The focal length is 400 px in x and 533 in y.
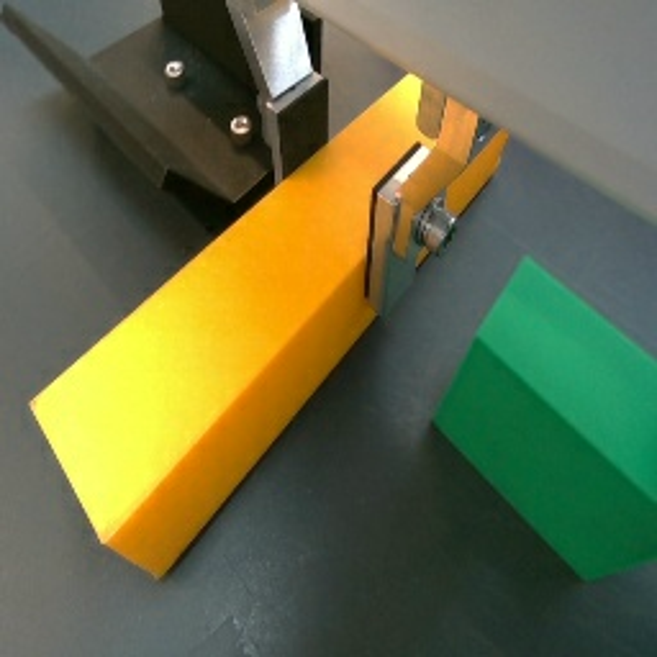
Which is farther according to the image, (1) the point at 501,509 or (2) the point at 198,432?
(1) the point at 501,509

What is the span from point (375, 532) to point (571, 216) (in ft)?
0.493

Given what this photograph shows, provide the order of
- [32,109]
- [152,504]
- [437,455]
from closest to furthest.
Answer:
1. [152,504]
2. [437,455]
3. [32,109]

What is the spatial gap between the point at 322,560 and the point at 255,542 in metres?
0.021

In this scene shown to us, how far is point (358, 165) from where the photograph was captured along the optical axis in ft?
0.471

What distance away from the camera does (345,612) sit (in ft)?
0.391

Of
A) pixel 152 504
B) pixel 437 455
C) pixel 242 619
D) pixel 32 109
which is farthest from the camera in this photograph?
pixel 32 109

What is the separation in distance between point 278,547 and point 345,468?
29 mm

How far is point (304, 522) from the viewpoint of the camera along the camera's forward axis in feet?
0.423

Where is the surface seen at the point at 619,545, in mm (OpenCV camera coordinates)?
(80, 44, 106)

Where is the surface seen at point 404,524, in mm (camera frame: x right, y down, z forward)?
(27, 48, 130)

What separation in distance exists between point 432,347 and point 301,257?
0.211 feet

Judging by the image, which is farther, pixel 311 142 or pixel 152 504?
pixel 311 142

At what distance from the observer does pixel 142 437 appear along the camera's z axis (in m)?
0.097

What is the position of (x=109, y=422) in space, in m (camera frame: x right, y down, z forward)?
(-0.052, 0.017, 0.098)

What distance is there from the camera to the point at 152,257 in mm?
169

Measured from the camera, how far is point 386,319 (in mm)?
162

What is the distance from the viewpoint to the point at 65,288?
0.161m

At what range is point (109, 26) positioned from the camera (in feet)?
0.780

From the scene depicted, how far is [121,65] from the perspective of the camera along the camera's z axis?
8.36 inches

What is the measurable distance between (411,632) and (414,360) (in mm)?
70

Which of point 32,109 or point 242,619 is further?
point 32,109

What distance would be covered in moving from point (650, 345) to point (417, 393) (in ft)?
0.334
